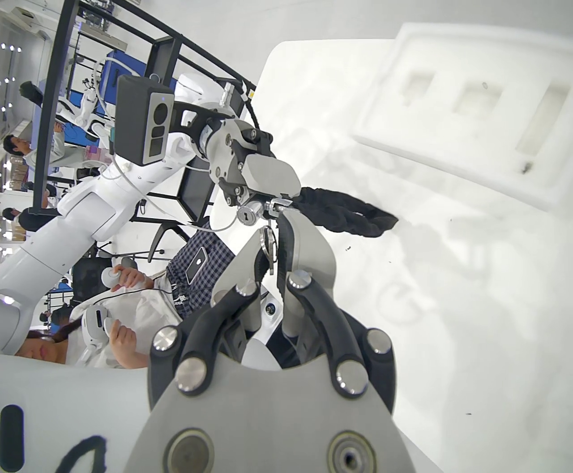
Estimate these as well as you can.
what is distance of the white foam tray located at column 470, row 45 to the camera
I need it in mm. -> It's 273mm away.
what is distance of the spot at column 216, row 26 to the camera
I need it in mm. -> It's 2236mm away.
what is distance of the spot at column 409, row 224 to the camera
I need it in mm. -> It's 353mm away.
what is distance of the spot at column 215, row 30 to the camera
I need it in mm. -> It's 2240mm away.
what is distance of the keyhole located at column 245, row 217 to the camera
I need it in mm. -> It's 194mm away.
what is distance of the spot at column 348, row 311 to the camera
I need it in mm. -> It's 417mm away.
